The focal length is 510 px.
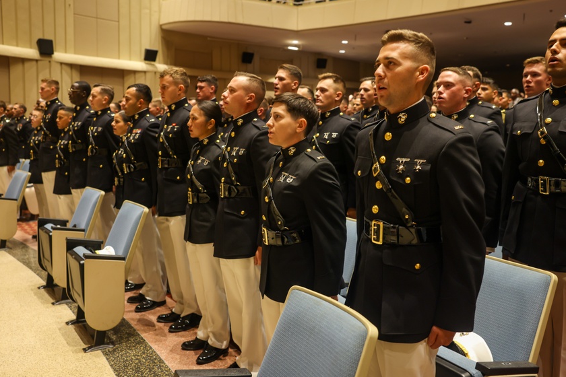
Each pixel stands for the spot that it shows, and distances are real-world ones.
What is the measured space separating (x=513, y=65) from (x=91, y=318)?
18.4 m

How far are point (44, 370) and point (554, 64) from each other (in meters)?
3.06

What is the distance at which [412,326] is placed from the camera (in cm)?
158

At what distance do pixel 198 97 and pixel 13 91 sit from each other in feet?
31.4

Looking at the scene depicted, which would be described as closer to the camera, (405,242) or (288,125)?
(405,242)

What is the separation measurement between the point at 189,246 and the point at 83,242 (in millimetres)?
876

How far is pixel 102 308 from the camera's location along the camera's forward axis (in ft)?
10.4

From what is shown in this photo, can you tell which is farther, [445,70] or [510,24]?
[510,24]

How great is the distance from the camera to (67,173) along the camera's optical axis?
5303 millimetres

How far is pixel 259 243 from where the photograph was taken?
2597 millimetres

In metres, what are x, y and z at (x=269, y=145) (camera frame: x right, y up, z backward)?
(-0.07, 0.23, -2.77)

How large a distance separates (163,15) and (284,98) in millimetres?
13052

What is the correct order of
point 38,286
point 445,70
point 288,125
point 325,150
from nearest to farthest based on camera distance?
point 288,125 → point 445,70 → point 325,150 → point 38,286

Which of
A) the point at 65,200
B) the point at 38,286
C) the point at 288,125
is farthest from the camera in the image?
the point at 65,200

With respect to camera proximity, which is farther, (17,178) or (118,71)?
(118,71)

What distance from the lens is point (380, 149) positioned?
1739 mm

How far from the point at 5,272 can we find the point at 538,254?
457cm

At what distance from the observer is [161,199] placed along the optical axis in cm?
369

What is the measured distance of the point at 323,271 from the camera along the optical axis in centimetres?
215

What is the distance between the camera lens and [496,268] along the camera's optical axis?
2.06 m

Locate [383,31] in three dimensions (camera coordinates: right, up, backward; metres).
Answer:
(2.67, 4.16, -13.50)

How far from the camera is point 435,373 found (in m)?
1.69

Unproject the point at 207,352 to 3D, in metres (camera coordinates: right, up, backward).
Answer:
(-0.45, -0.98, -3.05)
